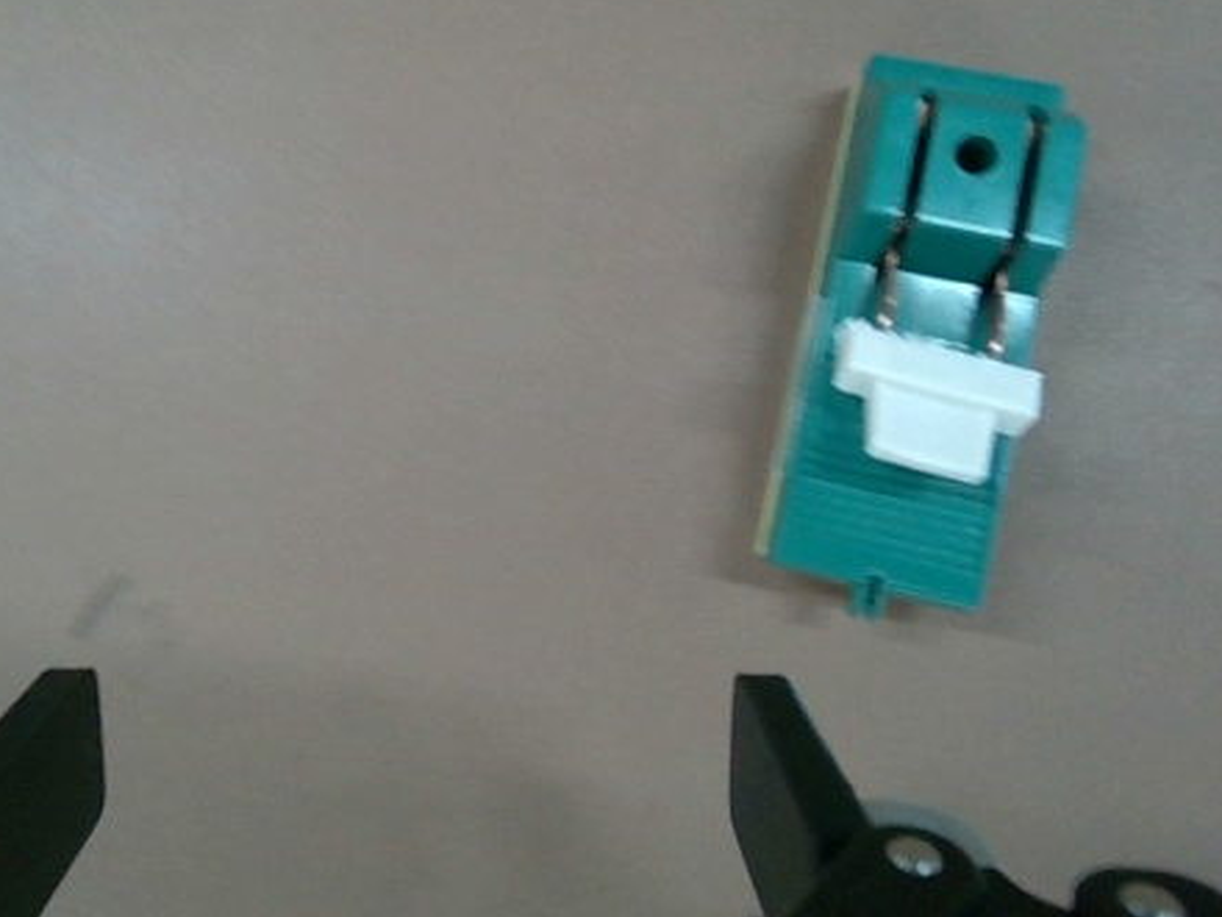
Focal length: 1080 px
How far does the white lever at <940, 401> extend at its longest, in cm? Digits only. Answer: 3.8
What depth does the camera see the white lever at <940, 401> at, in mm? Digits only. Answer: 212
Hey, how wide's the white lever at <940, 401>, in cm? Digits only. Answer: 2.5
